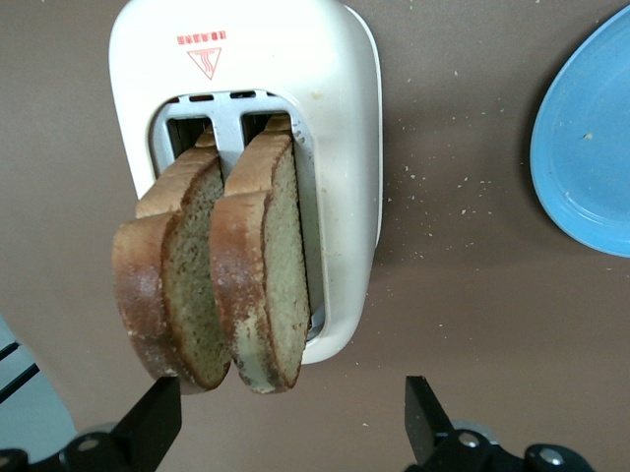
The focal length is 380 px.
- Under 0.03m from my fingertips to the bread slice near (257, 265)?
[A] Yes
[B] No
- B
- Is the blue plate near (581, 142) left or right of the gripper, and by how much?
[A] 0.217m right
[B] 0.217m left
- A
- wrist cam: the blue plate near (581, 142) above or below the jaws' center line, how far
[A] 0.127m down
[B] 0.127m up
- B
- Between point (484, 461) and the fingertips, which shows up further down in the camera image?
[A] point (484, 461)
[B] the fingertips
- A
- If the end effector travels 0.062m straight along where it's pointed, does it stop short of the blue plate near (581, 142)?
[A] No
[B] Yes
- B
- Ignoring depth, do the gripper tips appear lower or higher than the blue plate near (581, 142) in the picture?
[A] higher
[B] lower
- B
